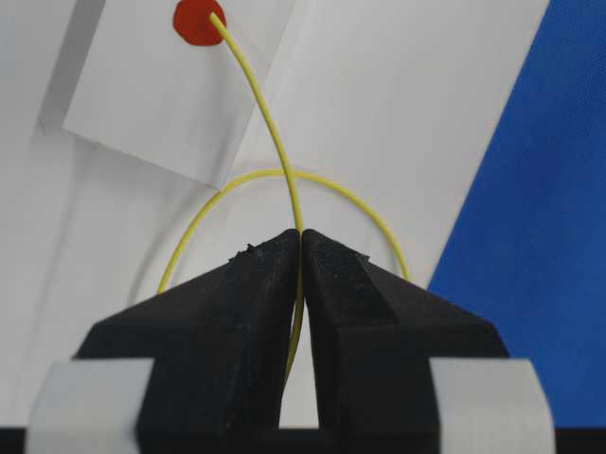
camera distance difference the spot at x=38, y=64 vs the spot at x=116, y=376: 5.2 inches
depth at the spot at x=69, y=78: 8.0 inches
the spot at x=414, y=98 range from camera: 8.6 inches
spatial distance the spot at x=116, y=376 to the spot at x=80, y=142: 6.0 inches
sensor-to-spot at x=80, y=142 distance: 8.1 inches
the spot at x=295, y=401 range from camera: 9.3 inches
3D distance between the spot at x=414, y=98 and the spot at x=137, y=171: 4.0 inches
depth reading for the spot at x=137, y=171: 8.3 inches
